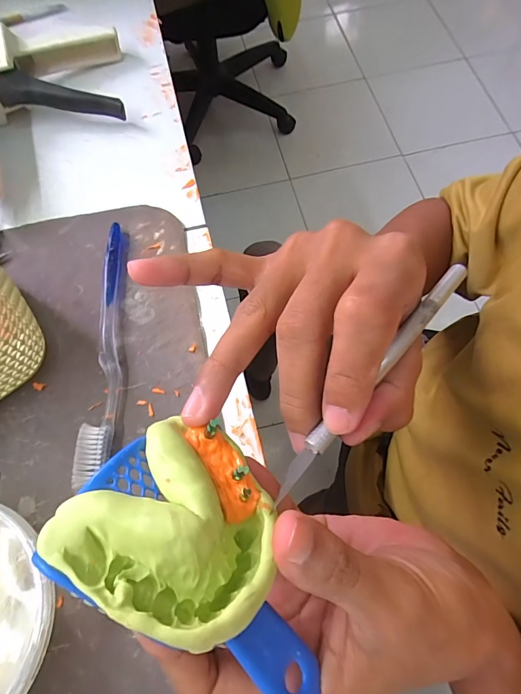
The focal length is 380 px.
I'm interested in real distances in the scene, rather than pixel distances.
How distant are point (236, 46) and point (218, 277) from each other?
4.907 ft

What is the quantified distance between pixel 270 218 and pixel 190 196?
121.1 cm

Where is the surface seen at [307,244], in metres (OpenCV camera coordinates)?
(0.020, -0.045, 0.172)

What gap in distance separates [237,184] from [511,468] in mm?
1252

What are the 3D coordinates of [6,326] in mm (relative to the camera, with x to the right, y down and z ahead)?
(-141, -11, 206)

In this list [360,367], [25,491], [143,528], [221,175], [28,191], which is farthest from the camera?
[221,175]

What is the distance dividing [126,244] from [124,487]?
221 millimetres

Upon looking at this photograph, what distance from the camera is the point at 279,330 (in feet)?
0.461

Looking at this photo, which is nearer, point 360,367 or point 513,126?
point 360,367

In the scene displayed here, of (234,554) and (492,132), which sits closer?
(234,554)

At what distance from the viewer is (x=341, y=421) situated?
0.136 m

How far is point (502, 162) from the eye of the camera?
4.836 ft

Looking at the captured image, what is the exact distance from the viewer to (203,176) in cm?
130.4

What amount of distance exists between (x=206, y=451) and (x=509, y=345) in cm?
21.4

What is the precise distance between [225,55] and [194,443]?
1.550m

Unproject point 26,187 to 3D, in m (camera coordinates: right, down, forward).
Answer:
(-0.198, -0.133, 0.317)

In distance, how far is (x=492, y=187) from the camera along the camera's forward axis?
0.341 meters

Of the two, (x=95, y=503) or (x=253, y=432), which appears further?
(x=253, y=432)

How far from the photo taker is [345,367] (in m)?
0.129

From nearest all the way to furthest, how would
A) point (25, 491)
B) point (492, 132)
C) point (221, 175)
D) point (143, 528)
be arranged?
point (143, 528) < point (25, 491) < point (221, 175) < point (492, 132)

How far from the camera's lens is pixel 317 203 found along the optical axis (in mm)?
1469

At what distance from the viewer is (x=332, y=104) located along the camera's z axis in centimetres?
137.7

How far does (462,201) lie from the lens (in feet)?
1.128
